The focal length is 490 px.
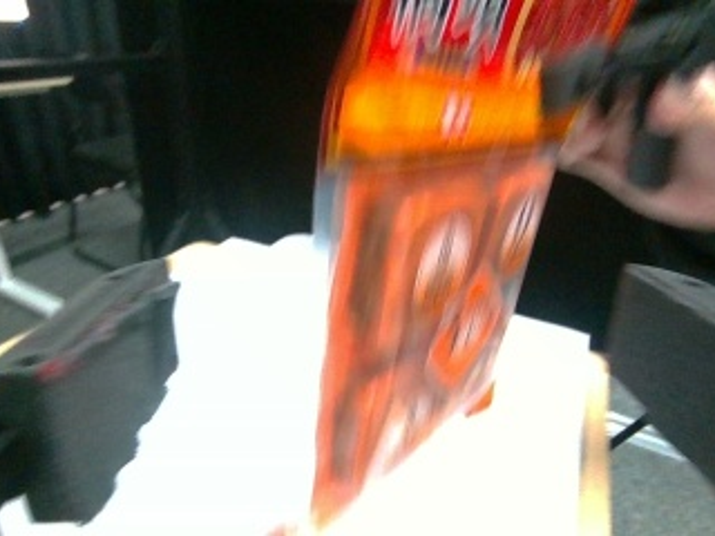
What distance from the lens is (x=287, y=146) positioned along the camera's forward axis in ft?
4.949

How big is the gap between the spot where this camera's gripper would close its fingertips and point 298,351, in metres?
0.367

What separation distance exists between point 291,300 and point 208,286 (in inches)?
5.01

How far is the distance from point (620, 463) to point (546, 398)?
37.36 inches

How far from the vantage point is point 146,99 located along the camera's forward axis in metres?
1.462

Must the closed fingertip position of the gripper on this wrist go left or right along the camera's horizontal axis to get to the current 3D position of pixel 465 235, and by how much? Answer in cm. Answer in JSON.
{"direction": "right", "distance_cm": 4.0}

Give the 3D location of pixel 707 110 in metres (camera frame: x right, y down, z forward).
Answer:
(0.182, -0.082, 0.254)

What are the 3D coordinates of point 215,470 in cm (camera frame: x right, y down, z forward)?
(-10.9, 15.6, 37.0)

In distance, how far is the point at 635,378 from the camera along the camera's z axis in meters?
0.089

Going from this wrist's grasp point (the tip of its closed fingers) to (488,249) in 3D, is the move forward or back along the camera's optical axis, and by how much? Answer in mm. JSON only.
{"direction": "forward", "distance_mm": 121}

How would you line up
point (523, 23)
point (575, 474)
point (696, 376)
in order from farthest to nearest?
point (575, 474) → point (523, 23) → point (696, 376)

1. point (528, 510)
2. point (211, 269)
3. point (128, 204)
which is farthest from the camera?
point (128, 204)

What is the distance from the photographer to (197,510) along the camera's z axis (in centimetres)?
34.0

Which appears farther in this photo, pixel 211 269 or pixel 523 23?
pixel 211 269

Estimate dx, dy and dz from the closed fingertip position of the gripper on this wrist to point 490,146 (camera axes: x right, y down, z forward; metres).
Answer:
(0.048, -0.058, 0.089)

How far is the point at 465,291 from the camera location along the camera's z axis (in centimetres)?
23.4

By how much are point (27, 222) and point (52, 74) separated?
1.339m

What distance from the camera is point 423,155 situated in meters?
0.174

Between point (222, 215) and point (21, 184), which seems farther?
point (21, 184)

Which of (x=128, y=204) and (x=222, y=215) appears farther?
(x=128, y=204)

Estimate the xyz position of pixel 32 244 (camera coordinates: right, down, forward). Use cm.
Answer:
(-137.4, -9.9, 201.2)

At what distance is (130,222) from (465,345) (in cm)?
232.3

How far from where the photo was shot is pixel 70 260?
1.913 meters

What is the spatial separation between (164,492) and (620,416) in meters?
1.363

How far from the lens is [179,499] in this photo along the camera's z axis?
0.347 m

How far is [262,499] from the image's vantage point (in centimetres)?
35.2

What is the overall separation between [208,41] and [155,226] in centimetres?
63.7
